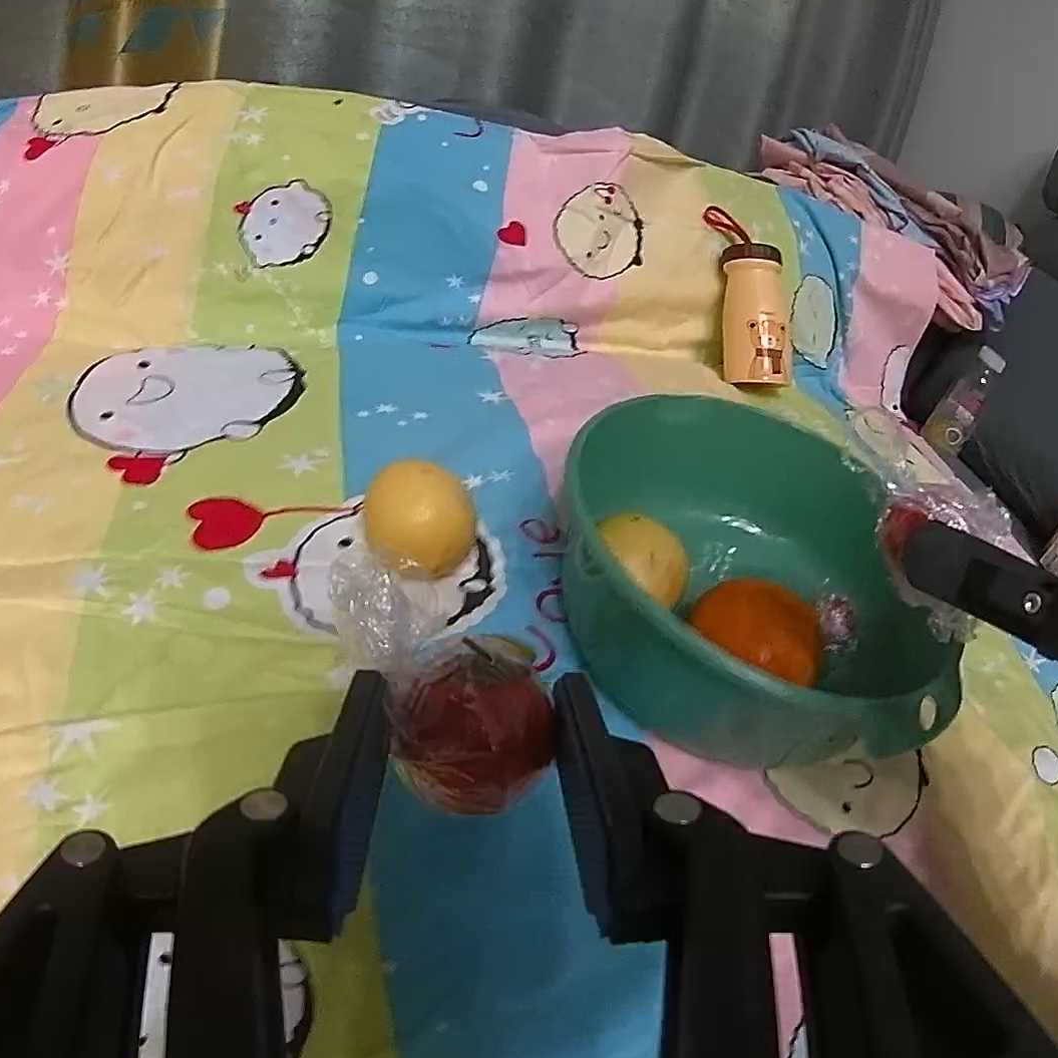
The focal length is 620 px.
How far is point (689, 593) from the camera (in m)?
0.311
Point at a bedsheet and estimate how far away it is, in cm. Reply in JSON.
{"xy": [27, 601], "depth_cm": 22.8}
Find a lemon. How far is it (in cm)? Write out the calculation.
Pixel: (417, 506)
Endpoints: (363, 518), (475, 518)
Size in pixels = 475 - 363 = 112 px
Physical size ≈ 5.1 cm
Depth = focal length × physical size / size in pixels = 620 × 5.1 / 112 = 28.2 cm
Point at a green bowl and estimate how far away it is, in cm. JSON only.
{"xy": [757, 497], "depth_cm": 34.2}
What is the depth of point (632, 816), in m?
0.077
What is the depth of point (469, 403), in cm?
42.4
